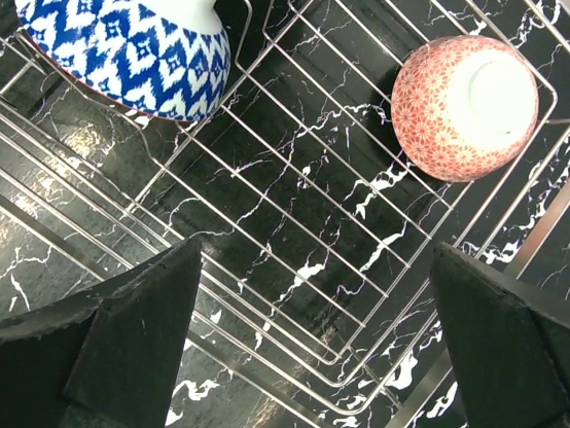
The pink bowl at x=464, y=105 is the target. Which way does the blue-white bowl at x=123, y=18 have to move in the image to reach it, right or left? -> right
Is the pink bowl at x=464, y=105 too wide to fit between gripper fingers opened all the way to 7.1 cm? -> yes
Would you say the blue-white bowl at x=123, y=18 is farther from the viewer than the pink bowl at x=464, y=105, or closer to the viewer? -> closer
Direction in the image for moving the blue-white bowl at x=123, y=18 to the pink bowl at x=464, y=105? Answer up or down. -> down
